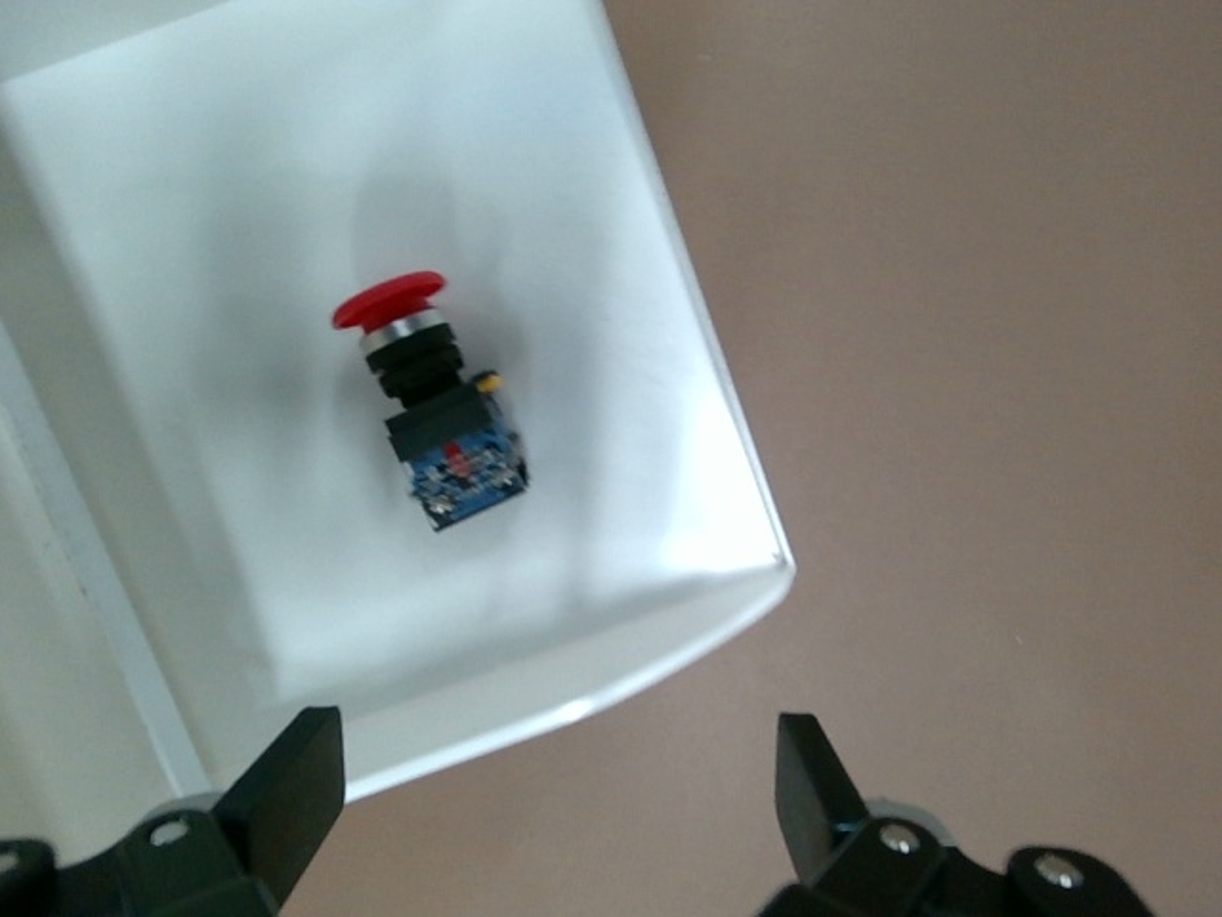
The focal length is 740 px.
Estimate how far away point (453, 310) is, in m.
0.295
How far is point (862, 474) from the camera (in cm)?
40.7
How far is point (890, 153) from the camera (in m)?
0.392
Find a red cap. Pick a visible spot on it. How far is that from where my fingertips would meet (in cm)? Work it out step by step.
Where the fingertips would meet: at (567, 730), depth ~ 16.4 cm
Red cap: at (401, 297), depth ~ 25.2 cm
Forward = object depth - fingertip depth = 25.2 - 16.4 = 8.8 cm
Right of the fingertips ~ -6.2 cm
Down from the fingertips ~ -11.6 cm
Distance = sqrt(forward**2 + right**2 + down**2) = sqrt(8.8**2 + (-6.2)**2 + (-11.6)**2) = 15.8 cm
